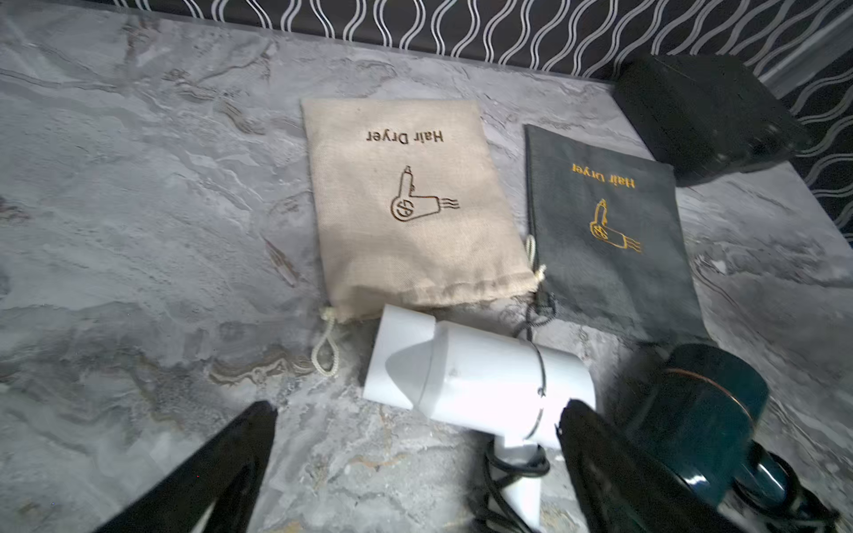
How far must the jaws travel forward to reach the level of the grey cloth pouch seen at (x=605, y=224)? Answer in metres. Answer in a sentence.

The axial distance from the jaws to the grey cloth pouch seen at (x=605, y=224) is 0.283 metres.

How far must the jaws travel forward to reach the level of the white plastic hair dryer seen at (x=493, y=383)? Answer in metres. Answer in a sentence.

The axial distance from the jaws to the white plastic hair dryer seen at (x=493, y=383) is 0.078 metres.

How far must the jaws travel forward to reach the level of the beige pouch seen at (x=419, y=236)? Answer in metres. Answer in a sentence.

The axial distance from the jaws to the beige pouch seen at (x=419, y=236) is 0.215 metres.

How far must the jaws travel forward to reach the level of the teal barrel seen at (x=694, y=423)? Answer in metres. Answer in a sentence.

The axial distance from the jaws to the teal barrel seen at (x=694, y=423) is 0.084 metres.

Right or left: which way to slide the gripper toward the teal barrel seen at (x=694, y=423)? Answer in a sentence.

To line up with the teal barrel seen at (x=694, y=423), the gripper must shift right.

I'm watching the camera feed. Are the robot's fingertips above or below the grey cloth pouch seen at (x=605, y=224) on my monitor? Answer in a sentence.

The robot's fingertips appear below the grey cloth pouch seen at (x=605, y=224) in the photo.

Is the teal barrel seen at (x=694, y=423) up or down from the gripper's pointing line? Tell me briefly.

Move down.

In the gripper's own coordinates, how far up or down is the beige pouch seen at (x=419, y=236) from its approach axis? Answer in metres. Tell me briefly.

You'd move 0.035 metres down.

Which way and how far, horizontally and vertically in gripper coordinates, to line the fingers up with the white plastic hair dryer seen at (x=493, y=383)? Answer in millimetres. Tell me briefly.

You'd move 49 millimetres right and 75 millimetres down.

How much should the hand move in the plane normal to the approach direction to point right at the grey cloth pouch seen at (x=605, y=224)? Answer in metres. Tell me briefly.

Move the gripper 0.231 metres right and 0.051 metres down.

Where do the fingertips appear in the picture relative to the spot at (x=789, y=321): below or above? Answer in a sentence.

The fingertips appear below the spot at (x=789, y=321) in the picture.

